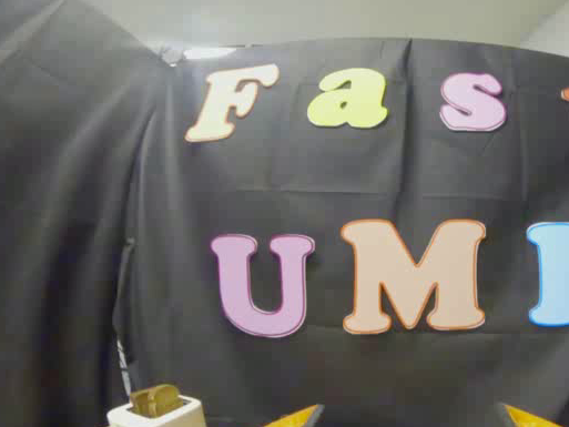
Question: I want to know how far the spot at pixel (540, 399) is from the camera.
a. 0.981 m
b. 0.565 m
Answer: b

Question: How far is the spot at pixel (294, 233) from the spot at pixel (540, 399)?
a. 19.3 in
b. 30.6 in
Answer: b

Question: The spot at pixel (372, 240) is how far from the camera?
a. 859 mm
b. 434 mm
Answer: a

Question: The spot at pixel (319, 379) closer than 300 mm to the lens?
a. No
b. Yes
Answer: a

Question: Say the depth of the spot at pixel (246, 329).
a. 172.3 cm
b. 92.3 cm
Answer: b

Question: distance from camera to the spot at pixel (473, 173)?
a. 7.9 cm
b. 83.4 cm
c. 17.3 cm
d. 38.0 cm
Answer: b

